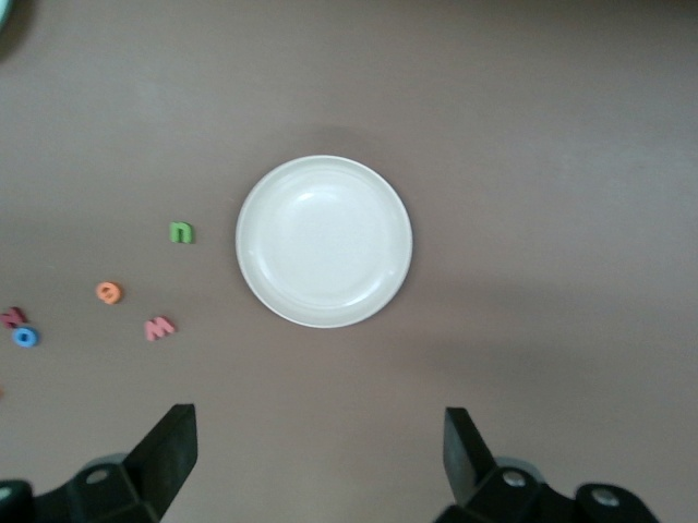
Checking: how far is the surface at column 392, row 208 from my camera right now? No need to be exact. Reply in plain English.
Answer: Close to 48 cm.
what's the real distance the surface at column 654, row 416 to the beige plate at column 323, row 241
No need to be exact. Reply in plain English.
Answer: I'd say 49 cm.
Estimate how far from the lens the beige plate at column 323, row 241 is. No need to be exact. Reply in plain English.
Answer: Depth: 50 cm.
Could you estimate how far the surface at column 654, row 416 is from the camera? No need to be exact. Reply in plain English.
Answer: 55 cm, roughly.
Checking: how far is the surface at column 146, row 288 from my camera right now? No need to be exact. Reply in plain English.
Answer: About 52 cm.
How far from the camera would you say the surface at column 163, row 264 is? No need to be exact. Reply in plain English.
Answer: Looks like 51 cm.
